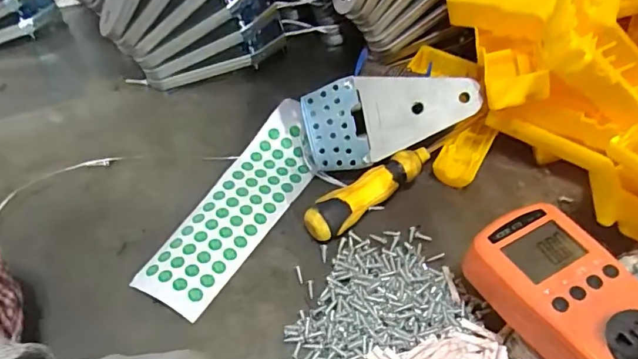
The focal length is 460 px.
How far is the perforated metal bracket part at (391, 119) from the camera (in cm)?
36.2
